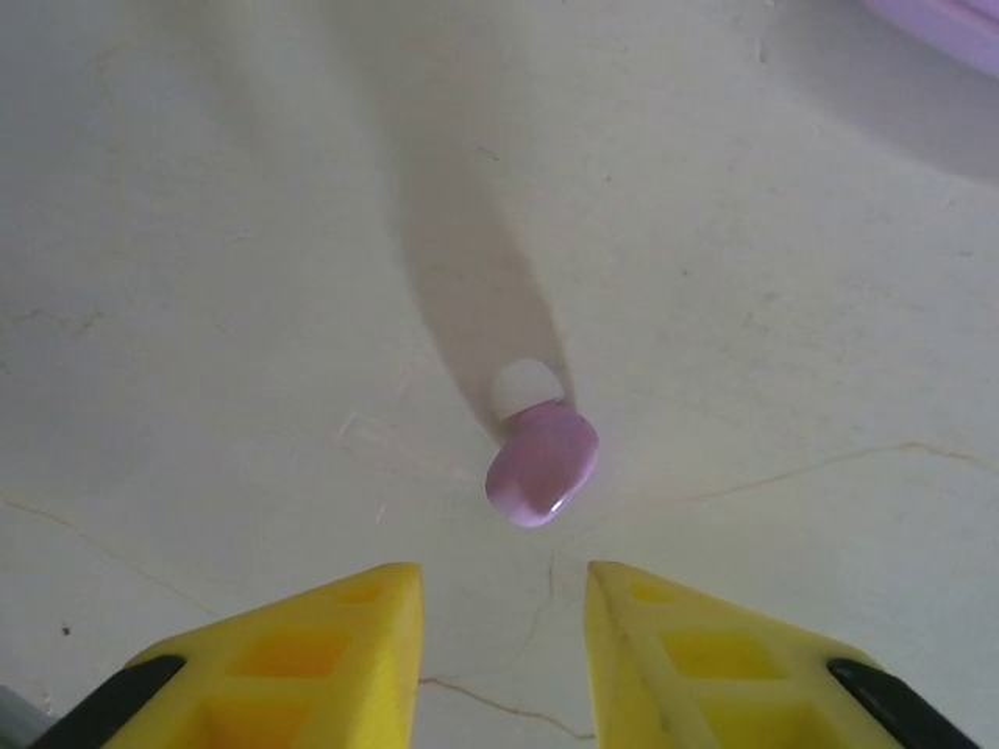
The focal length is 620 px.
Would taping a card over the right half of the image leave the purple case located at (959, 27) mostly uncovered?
no
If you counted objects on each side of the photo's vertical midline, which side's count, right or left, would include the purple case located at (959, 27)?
right
